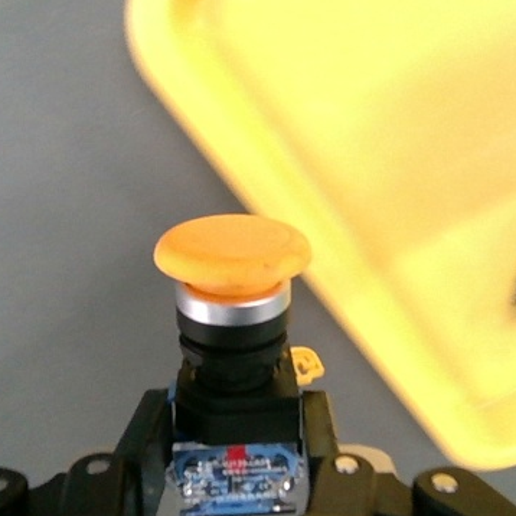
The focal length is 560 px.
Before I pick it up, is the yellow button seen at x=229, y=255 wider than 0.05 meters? no
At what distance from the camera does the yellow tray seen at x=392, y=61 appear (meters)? 0.249 meters
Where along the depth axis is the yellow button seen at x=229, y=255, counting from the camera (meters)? 0.134 meters
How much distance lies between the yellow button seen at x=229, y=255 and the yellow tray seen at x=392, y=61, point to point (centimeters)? 15.6 centimeters
